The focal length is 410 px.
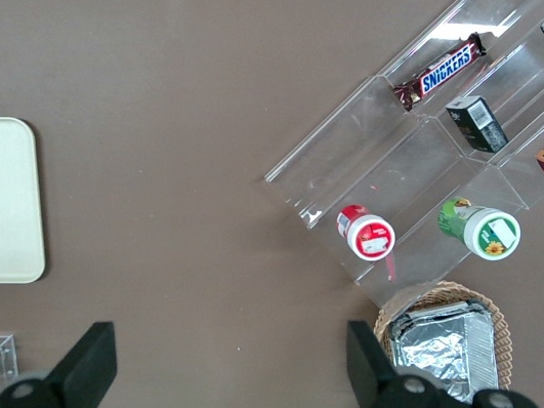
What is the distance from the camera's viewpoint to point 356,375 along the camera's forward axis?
0.432 ft

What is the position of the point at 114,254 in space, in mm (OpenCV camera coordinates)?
(-249, 80, 640)

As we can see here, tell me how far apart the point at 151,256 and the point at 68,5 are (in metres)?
0.387

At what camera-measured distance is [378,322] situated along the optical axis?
61.7cm

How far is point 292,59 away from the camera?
0.589m

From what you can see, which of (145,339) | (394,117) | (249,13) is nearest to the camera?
(249,13)

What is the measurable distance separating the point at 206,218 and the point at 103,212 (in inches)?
6.27

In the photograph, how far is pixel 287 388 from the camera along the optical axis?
69.8 cm

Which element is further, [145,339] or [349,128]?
[145,339]

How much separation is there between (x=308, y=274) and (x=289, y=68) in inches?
12.63

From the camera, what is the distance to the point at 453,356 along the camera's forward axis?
0.621 meters

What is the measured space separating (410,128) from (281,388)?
0.470 m

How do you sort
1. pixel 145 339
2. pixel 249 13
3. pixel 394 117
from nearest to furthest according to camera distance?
pixel 249 13
pixel 394 117
pixel 145 339

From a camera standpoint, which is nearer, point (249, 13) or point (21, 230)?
point (249, 13)

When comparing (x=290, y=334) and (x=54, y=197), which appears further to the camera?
(x=290, y=334)

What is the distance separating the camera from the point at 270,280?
2.154ft

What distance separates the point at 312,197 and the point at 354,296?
0.181 metres

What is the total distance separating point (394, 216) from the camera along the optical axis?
25.19 inches

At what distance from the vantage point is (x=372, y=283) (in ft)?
2.145

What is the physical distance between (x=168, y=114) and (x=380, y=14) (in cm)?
34.2

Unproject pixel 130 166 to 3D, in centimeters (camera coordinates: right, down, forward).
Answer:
(-21.6, -5.7, 61.2)

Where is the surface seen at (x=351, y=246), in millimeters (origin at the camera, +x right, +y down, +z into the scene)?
(87, 46, 451)

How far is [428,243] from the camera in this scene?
0.629 m
